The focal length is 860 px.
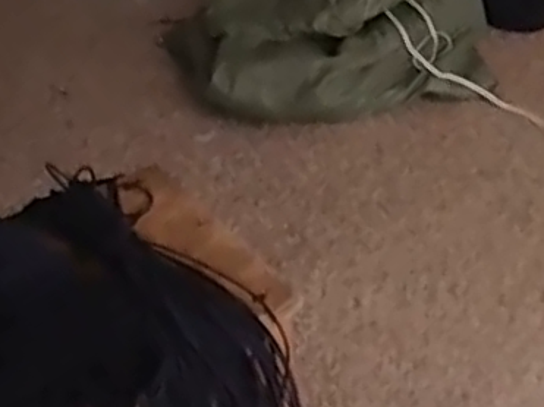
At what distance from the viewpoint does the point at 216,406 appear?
591 millimetres

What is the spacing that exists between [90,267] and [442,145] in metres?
0.876

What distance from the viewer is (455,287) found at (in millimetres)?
1170

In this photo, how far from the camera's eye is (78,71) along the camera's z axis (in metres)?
1.697

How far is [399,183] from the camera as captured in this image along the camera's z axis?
1.320 meters

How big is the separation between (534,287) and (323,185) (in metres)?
0.329

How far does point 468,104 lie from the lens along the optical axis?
145.7 cm

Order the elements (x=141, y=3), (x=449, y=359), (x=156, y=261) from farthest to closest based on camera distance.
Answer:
(x=141, y=3)
(x=449, y=359)
(x=156, y=261)

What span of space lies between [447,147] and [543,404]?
1.550 feet

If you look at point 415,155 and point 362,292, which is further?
point 415,155

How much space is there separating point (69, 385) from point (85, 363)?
0.018 m

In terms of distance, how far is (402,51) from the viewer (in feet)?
4.714

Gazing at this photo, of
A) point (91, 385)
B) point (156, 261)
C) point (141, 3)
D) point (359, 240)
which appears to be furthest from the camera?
point (141, 3)

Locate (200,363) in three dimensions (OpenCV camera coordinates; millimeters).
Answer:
(-47, 104, 567)

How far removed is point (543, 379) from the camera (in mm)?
1065

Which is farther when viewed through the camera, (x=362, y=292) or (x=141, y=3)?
(x=141, y=3)

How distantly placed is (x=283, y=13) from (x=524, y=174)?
45.6 centimetres

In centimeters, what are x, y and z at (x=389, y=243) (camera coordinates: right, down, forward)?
(16.1, 5.5, 122.3)

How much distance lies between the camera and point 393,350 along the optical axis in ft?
3.592

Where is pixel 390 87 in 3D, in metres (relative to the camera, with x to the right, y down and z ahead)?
(0.195, -0.193, 1.442)

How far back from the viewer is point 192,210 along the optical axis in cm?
70.2

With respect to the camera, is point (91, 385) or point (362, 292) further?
point (362, 292)

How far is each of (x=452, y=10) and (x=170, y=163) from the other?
0.537 m
